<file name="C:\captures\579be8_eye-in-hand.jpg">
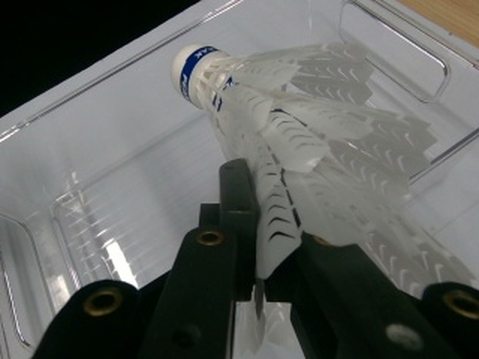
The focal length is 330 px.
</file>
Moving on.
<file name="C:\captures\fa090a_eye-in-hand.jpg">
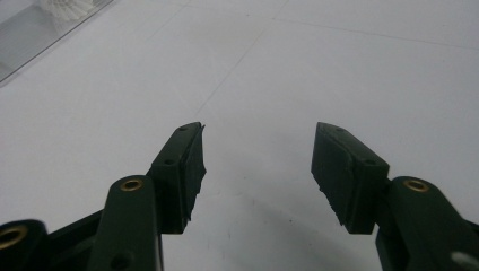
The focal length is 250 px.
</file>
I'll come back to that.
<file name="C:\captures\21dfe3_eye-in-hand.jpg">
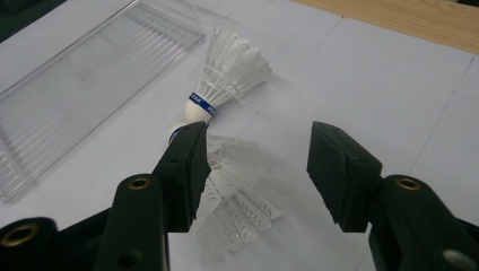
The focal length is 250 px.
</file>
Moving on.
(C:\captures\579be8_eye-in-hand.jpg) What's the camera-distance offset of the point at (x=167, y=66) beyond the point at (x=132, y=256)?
The distance from the camera to the point at (x=167, y=66) exceeds that to the point at (x=132, y=256) by 80 millimeters.
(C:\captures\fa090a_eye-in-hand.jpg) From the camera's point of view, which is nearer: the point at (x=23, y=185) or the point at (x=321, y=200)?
In the depth comparison of the point at (x=23, y=185) and the point at (x=321, y=200), the closer one is the point at (x=321, y=200).
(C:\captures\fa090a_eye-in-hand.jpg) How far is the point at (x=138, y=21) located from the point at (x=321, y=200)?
In the real scene, the point at (x=138, y=21) and the point at (x=321, y=200) are separated by 289 millimeters, point to point.
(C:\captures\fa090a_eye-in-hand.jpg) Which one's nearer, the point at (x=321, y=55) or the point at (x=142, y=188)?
Comparing the point at (x=321, y=55) and the point at (x=142, y=188), the smaller distance from the camera belongs to the point at (x=142, y=188).
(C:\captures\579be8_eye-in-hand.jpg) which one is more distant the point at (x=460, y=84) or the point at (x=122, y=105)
Measured from the camera, the farther of the point at (x=460, y=84) and the point at (x=122, y=105) is the point at (x=122, y=105).
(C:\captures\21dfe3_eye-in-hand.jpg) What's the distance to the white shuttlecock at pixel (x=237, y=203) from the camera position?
Looking through the camera, the white shuttlecock at pixel (x=237, y=203) is about 179 millimeters away.
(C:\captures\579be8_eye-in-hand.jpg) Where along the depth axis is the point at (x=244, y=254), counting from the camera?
From the lens, the point at (x=244, y=254) is about 79 millimeters away.
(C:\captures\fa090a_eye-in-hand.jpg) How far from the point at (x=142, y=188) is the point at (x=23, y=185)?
The actual distance between the point at (x=23, y=185) and the point at (x=142, y=188) is close to 183 millimeters.
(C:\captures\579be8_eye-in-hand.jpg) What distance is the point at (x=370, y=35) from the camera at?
The distance between the lens and the point at (x=370, y=35) is 284 millimeters.
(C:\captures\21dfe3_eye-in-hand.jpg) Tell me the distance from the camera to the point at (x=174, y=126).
The camera is separated from the point at (x=174, y=126) by 222 millimeters.
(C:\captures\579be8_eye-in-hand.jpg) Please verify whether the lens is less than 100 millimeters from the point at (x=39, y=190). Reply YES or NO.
NO
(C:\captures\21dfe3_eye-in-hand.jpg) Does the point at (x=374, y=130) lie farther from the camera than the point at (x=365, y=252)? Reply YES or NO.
YES
